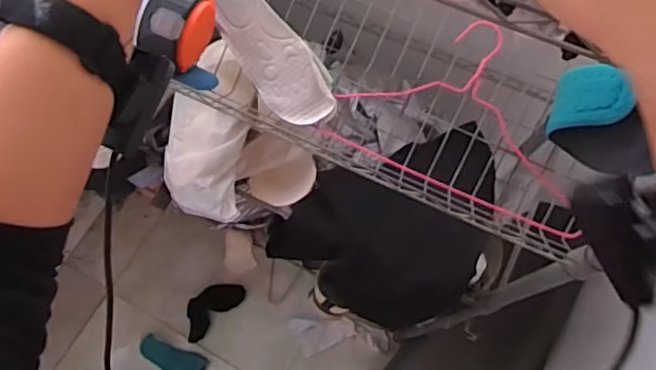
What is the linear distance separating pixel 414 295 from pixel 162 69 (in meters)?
0.662

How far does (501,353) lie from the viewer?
1.411m

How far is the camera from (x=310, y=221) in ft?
3.375

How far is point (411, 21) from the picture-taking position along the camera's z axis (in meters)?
0.750

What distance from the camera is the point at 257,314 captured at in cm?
153.4

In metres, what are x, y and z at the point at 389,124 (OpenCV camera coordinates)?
(0.103, -0.107, 1.045)

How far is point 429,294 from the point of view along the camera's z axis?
938mm

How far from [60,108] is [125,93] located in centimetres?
5.2

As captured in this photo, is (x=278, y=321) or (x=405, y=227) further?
(x=278, y=321)

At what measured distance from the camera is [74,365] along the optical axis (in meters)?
1.471

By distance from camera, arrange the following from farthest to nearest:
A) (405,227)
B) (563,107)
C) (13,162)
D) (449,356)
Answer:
(449,356) → (405,227) → (563,107) → (13,162)

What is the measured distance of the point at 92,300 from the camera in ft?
5.020

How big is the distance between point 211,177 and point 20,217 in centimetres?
61.2

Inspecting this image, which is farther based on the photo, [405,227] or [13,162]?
[405,227]

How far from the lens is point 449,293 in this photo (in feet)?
3.063

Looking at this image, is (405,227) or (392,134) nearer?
(405,227)

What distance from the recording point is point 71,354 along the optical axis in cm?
147.4

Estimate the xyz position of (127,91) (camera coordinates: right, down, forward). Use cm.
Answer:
(-12.3, -5.7, 35.1)

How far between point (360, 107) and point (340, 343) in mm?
696

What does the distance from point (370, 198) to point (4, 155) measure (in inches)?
27.25

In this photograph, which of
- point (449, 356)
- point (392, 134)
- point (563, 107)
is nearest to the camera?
point (563, 107)

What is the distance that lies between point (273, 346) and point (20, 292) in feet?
4.135

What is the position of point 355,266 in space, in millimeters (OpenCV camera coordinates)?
(40, 129, 961)
